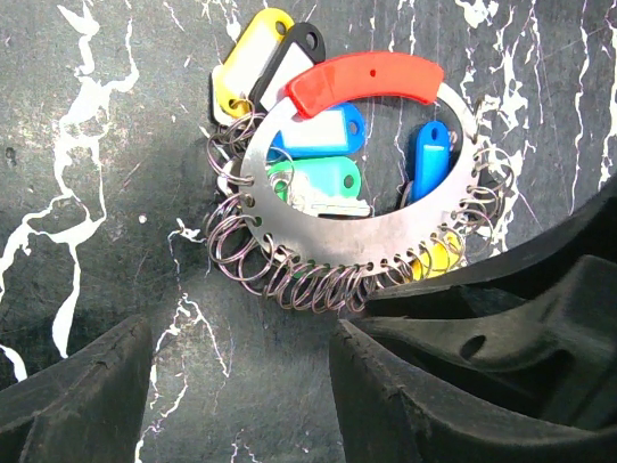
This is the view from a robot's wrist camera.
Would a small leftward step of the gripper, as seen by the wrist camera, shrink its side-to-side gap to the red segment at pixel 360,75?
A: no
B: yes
A
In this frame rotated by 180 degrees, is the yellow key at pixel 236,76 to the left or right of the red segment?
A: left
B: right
B
